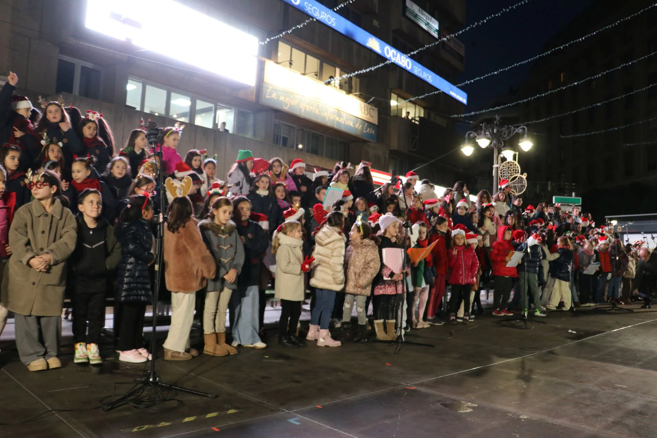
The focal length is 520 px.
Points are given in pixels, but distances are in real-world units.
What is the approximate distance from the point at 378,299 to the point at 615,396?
12.1ft

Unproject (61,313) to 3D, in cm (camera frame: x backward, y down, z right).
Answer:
(-579, 105, -295)

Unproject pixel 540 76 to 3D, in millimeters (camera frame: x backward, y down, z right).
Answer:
(-58562, -15980, 23711)

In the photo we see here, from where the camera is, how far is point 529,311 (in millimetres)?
12414

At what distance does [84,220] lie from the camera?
6.12 m

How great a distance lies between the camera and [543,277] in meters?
12.5

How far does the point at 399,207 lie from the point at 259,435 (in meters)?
7.11

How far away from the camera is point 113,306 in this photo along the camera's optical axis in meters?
6.55

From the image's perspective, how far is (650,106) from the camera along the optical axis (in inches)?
1678

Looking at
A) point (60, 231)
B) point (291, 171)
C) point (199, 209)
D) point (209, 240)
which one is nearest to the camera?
point (60, 231)

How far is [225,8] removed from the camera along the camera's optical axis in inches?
780

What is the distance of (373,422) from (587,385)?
299cm

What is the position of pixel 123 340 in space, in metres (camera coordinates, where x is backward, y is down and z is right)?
(-6.19, 1.44, -2.42)

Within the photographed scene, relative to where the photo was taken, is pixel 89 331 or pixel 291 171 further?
pixel 291 171

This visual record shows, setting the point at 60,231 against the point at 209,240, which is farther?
the point at 209,240

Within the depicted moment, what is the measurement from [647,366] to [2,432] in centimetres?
749

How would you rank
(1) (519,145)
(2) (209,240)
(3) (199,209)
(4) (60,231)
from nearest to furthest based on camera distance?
(4) (60,231)
(2) (209,240)
(3) (199,209)
(1) (519,145)

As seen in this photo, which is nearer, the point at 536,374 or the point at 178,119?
the point at 536,374

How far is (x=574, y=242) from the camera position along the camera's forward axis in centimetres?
1460

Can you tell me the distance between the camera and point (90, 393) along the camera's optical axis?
4.86m

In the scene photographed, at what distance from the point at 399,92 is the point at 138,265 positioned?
26837mm

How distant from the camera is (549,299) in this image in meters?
13.6

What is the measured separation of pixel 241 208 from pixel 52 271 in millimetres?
2546
